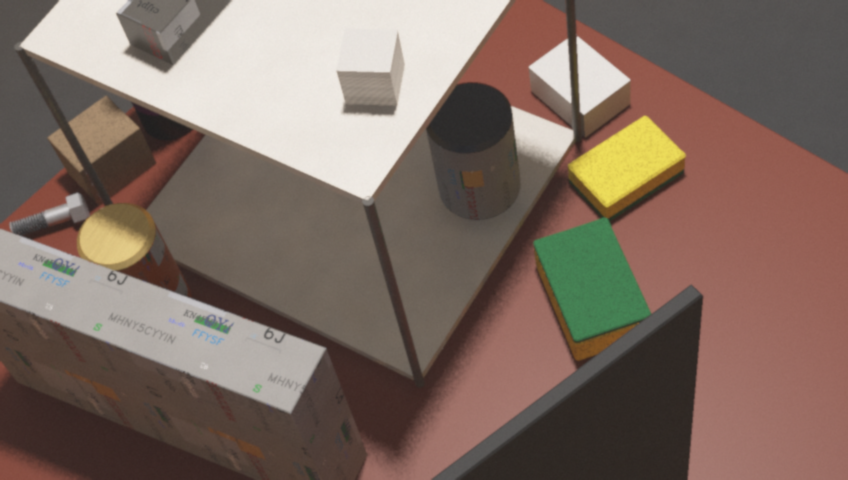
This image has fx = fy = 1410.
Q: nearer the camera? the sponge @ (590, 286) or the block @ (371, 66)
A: the block
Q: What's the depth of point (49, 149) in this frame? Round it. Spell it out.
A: two hundred thirty-eight centimetres
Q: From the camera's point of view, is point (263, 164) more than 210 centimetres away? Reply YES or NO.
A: NO
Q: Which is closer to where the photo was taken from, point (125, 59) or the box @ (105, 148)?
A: point (125, 59)
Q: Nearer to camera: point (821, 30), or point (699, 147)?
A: point (699, 147)
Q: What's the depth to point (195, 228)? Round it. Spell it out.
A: one hundred twenty-nine centimetres
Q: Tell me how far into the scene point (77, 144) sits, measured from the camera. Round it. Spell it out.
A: one hundred seventeen centimetres
